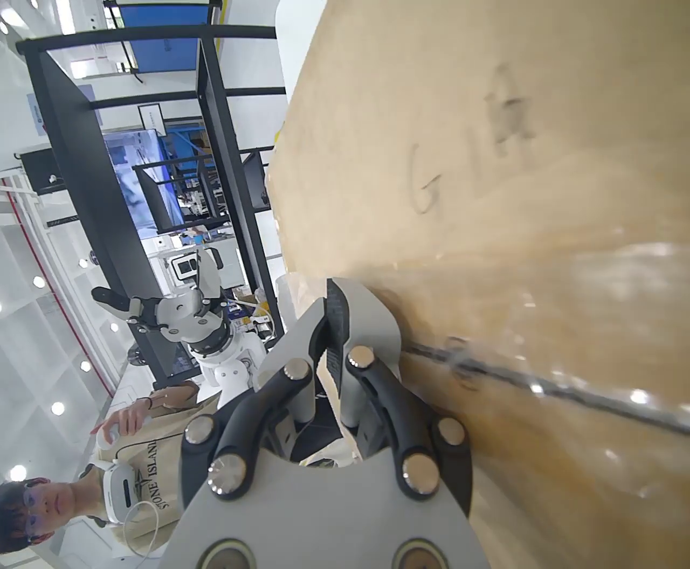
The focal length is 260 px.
Query: Point (389,415) to point (222,432), how far?
Options: 2 in | 1 in
Result: 2 in
Query: Identify the one closer to the camera: point (389,415) or point (149,497).
Options: point (149,497) | point (389,415)
Result: point (389,415)
Query: Point (222,432) or point (315,250), which one's closer?
Options: point (222,432) | point (315,250)
Result: point (222,432)
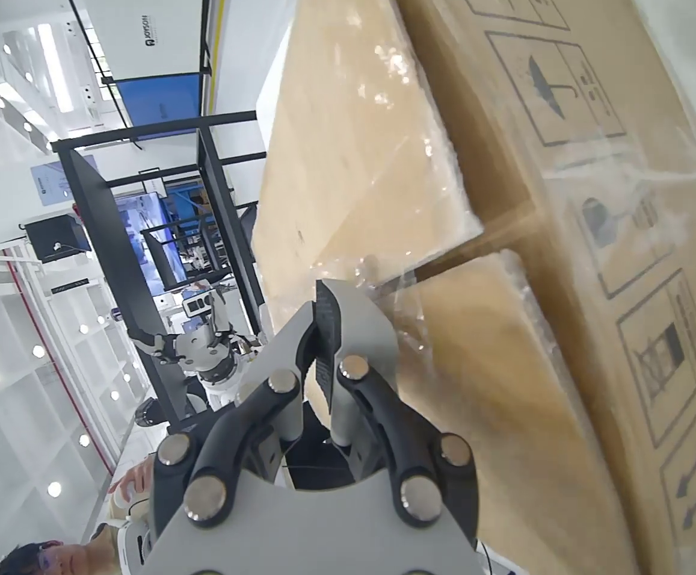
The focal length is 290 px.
Query: Point (163,468) to point (378,469), how far?
Options: 4 in | 1 in | 2 in
Result: 2 in
Query: Identify the one closer to the camera: point (89,550) or point (378,469).
Options: point (378,469) | point (89,550)
Result: point (378,469)
Query: Point (130,508) or point (381,422), which one's closer?
Options: point (381,422) | point (130,508)
Result: point (381,422)
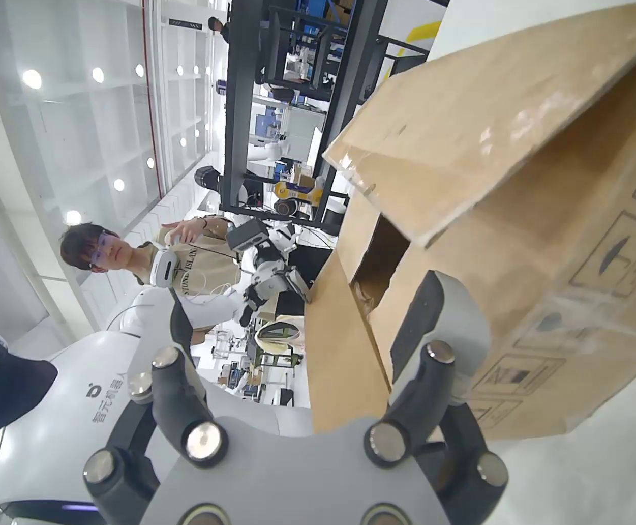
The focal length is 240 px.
Query: Point (356,358) to point (168,425), how far?
Options: 5 in | 8 in
Result: 8 in
Query: Identify the one closer to the camera: point (337,341) or point (356,358).
Options: point (356,358) | point (337,341)
Result: point (356,358)
Query: Point (330,170) or point (168,425), which one's closer?
Options: point (168,425) | point (330,170)
Result: point (168,425)
